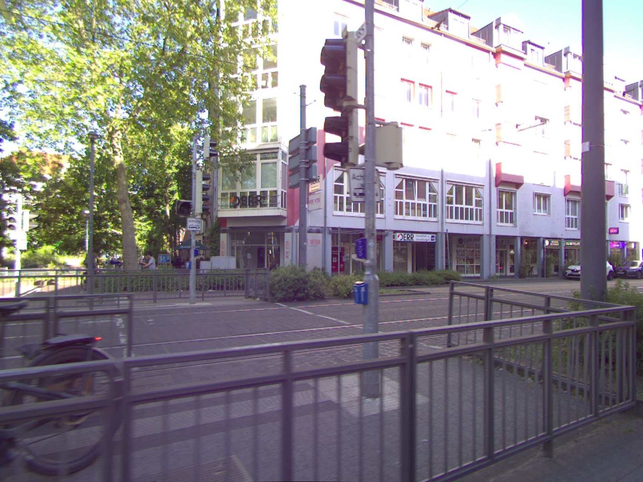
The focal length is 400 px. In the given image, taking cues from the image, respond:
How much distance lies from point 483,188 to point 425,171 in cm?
557

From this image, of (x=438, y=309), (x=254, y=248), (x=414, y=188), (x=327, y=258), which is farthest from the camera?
(x=254, y=248)

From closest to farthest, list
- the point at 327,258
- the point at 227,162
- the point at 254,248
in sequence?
the point at 227,162 → the point at 327,258 → the point at 254,248

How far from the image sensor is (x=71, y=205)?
80.3 feet

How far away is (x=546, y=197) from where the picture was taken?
3242cm

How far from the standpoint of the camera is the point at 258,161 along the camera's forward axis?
20.4m

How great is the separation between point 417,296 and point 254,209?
1040 cm

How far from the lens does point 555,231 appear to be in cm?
3283

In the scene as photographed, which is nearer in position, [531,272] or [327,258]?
[327,258]

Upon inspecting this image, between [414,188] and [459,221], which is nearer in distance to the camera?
[414,188]

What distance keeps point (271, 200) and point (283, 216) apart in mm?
1266

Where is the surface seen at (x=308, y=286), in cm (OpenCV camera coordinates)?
(-39, 133, 1191)

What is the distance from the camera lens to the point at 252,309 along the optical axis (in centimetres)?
952

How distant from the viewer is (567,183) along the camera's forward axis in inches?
1298

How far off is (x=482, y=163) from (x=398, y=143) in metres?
26.9

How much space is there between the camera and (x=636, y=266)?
3442 centimetres

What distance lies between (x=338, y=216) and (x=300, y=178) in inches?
396

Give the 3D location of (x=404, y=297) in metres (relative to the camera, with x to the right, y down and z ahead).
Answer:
(2.60, 1.73, 12.66)

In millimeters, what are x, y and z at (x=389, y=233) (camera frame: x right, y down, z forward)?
(4091, -428, 24158)

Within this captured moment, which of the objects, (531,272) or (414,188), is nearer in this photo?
(414,188)

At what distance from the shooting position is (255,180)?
2045 cm

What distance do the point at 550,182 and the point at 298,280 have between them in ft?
94.8

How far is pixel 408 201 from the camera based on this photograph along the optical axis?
2507cm
